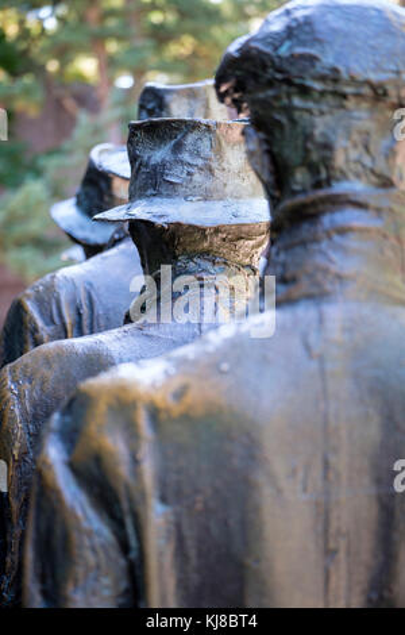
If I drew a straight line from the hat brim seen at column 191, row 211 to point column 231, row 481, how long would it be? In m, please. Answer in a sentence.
The 3D distance between the hat brim seen at column 191, row 211 and point column 231, row 481 comes to 0.69 m.
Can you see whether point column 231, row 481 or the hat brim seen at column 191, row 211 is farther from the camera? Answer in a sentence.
Between point column 231, row 481 and the hat brim seen at column 191, row 211, the object deeper in the scene is the hat brim seen at column 191, row 211.
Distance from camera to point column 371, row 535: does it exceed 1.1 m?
Yes.
